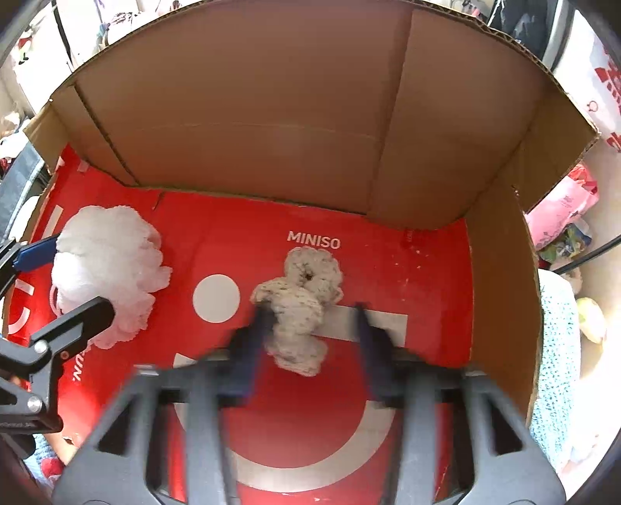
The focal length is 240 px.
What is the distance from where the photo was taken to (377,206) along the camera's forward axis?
0.505 ft

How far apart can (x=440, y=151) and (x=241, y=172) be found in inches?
4.89

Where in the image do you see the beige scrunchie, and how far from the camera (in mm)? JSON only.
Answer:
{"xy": [299, 307], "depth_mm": 115}

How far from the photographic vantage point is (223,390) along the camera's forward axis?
0.062 m

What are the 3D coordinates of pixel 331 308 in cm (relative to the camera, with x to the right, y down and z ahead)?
(1.5, 3.7, 14.7)

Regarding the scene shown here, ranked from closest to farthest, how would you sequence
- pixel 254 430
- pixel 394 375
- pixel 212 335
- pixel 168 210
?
pixel 394 375
pixel 254 430
pixel 212 335
pixel 168 210

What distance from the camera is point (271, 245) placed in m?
0.165

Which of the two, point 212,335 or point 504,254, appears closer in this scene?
point 504,254

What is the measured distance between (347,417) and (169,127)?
0.211m

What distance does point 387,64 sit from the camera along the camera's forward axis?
7.0cm

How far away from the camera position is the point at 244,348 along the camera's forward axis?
3.21 inches

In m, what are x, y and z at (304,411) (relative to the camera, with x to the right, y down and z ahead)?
(-0.003, 0.098, 0.120)

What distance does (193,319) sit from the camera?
0.143 m

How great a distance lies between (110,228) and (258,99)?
11.3 cm

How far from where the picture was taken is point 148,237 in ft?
0.421

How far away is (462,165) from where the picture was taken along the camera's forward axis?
10.3cm

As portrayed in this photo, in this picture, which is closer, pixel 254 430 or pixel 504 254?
pixel 504 254

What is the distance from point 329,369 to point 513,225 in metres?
0.129
